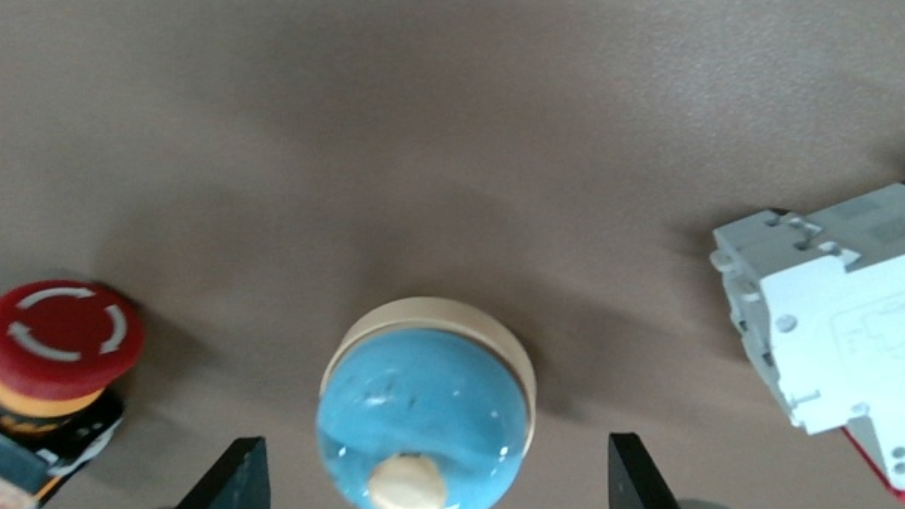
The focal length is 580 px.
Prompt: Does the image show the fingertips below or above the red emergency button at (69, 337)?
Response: below

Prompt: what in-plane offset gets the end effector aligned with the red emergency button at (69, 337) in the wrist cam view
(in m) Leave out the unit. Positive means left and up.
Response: (0.101, 0.032)

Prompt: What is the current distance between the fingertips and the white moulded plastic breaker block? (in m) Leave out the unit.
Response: 0.108

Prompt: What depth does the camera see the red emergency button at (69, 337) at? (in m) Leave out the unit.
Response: 0.157

